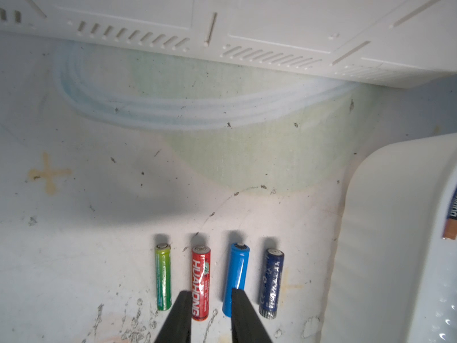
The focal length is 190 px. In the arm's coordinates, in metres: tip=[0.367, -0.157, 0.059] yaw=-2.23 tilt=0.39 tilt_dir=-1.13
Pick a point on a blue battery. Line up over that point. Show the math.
Blue battery: pixel (236, 273)
Where the gripper would land: (202, 254)
Gap right in the picture ≈ 0.024 m
Gap up in the picture ≈ -0.015 m
Picture right, in the arm's axes = (cos(yaw), sin(yaw)) = (cos(-2.23), sin(-2.23)) = (-0.612, -0.790)
Picture up, in the arm's axes = (-sin(yaw), cos(yaw)) = (0.790, -0.612)
Move = gap right * picture right + gap up * picture up = 0.024 * (-0.612, -0.790) + (-0.015) * (0.790, -0.612) = (-0.027, -0.010) m
New position = tip + move = (0.367, -0.157) + (-0.027, -0.010) = (0.340, -0.167) m
Length of the move = sqrt((-0.027)^2 + (-0.010)^2) = 0.029 m
Lined up before moving (within 0.02 m)? 0.029 >= 0.02, so no
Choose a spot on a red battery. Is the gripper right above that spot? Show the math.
Red battery: pixel (201, 278)
Where the gripper would land: (202, 254)
Gap right in the picture ≈ -0.001 m
Gap up in the picture ≈ -0.016 m
Picture right, in the arm's axes = (cos(yaw), sin(yaw)) = (cos(-2.23), sin(-2.23)) = (-0.612, -0.790)
Picture up, in the arm's axes = (-sin(yaw), cos(yaw)) = (0.790, -0.612)
Move = gap right * picture right + gap up * picture up = -0.001 * (-0.612, -0.790) + (-0.016) * (0.790, -0.612) = (-0.012, 0.011) m
New position = tip + move = (0.367, -0.157) + (-0.012, 0.011) = (0.355, -0.146) m
Length of the move = sqrt((-0.012)^2 + 0.011^2) = 0.016 m
Lined up (within 0.02 m)? 0.016 < 0.02, so yes
